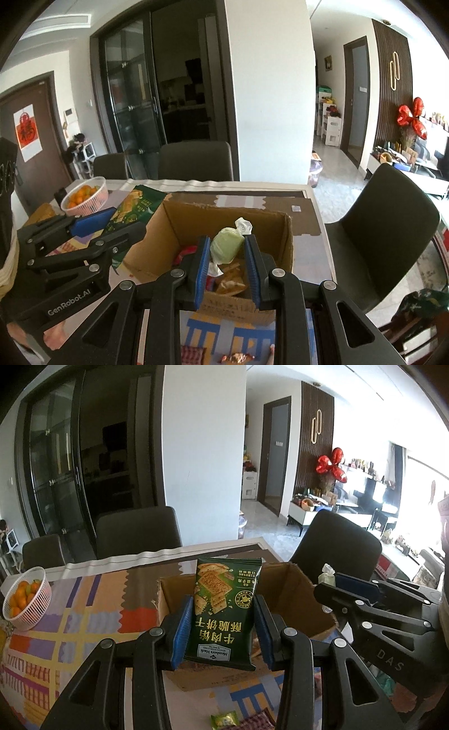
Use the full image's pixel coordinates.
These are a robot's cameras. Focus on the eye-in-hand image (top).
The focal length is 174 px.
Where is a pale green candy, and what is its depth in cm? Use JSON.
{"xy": [226, 247], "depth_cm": 11.3}
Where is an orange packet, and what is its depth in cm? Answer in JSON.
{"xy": [229, 281], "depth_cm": 28.3}
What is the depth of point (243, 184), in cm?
62.2
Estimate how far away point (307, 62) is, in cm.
84.5
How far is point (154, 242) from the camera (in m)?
0.284
